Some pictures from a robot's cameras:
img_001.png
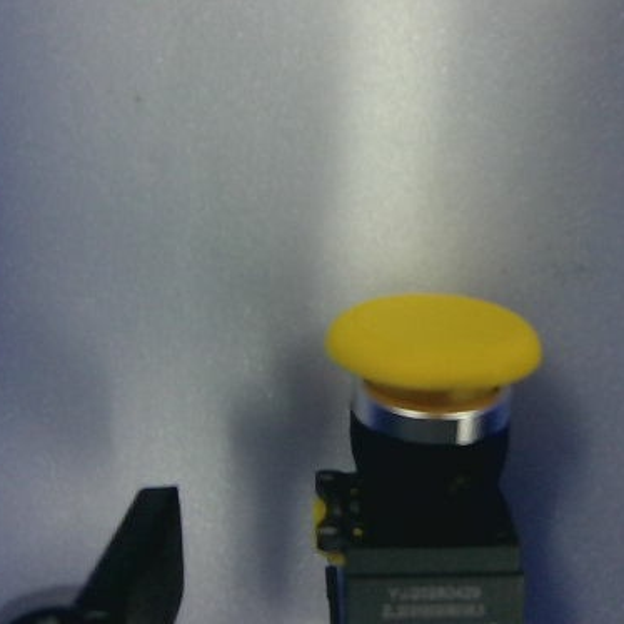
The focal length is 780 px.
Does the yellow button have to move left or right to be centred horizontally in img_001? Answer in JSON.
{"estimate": "left"}
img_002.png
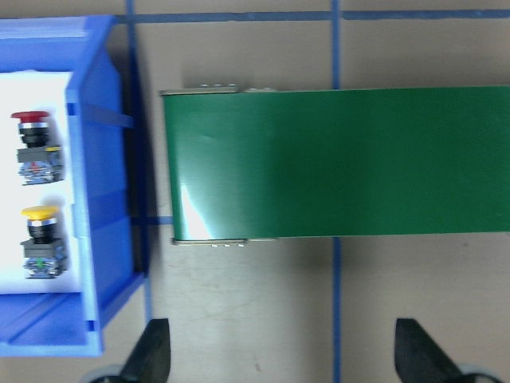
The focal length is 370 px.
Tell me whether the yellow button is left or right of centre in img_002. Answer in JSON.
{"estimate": "left"}
